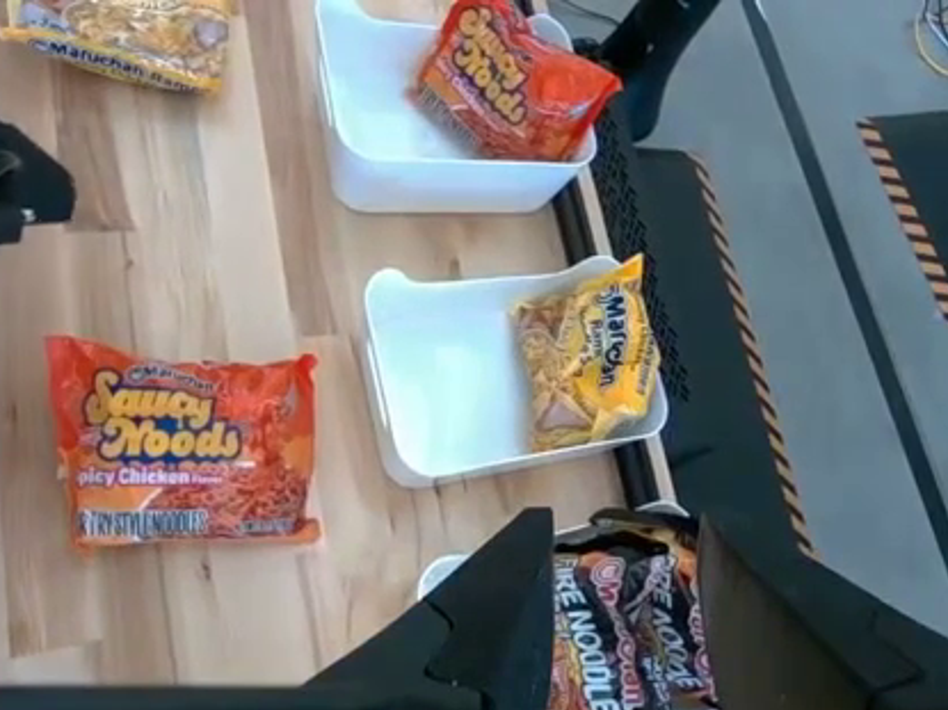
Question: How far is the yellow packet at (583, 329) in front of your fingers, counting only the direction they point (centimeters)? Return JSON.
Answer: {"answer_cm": 40.9}

